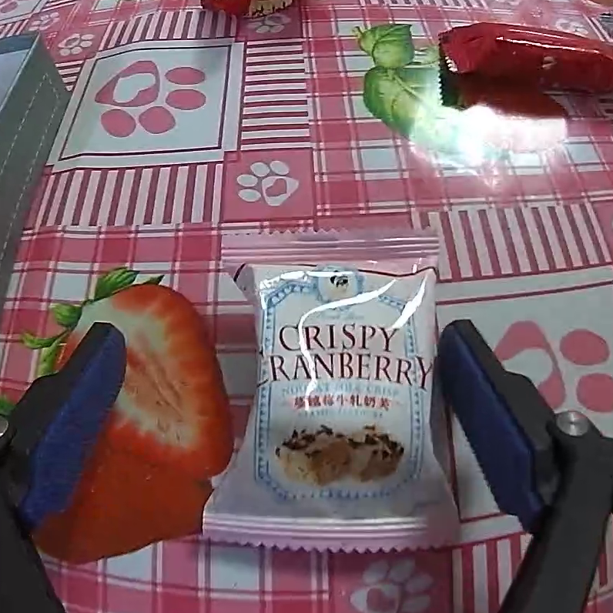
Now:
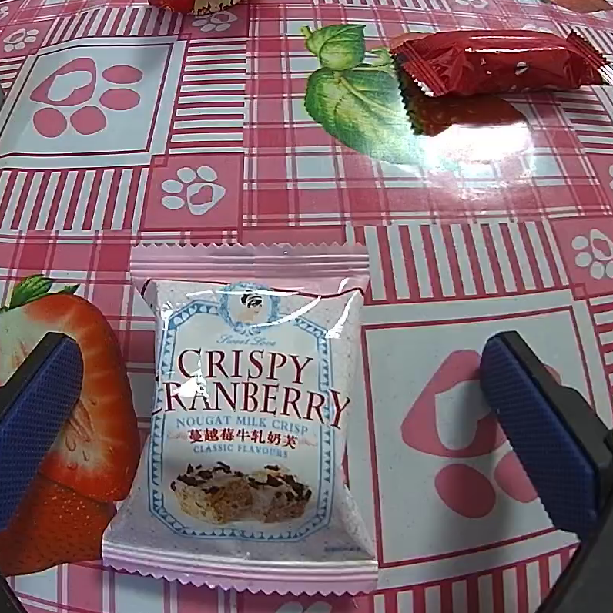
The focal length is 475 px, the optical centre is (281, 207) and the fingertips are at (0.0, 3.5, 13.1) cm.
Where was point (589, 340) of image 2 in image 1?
out of view
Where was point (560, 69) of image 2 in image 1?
[593, 62]
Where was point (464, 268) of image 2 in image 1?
[519, 248]
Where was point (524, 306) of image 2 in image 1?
[573, 281]
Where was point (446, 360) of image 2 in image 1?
[508, 330]
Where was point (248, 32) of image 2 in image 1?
[302, 33]
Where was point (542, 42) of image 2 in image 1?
[576, 38]
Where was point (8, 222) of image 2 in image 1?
[86, 219]
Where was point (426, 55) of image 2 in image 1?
[470, 51]
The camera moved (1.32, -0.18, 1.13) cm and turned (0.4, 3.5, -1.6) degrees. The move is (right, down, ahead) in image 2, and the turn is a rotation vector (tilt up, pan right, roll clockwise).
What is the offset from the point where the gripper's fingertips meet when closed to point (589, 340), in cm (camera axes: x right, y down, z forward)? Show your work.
Match in image 1: out of view, so can't triangulate
Depth by eye ≈ 11.2 cm
Right of the camera ≈ 8.9 cm
Down from the camera ≈ 3.9 cm
From the fingertips = (right, down, depth) − fingertips = (8.9, 3.9, 11.2) − (0.0, 3.5, 13.1) = (8.9, 0.4, -1.9) cm
Is that point where the fingertips would close? no
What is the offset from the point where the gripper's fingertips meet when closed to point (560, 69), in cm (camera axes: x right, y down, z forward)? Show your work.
Match in image 1: (593, 62)
Lens distortion: too large to triangulate
Depth by eye ≈ 15.9 cm
Right of the camera ≈ 11.1 cm
Down from the camera ≈ -5.5 cm
From the fingertips = (right, down, depth) − fingertips = (11.1, -5.5, 15.9) − (0.0, 3.5, 13.1) = (11.1, -9.0, 2.8) cm
Is that point where the fingertips would close? no
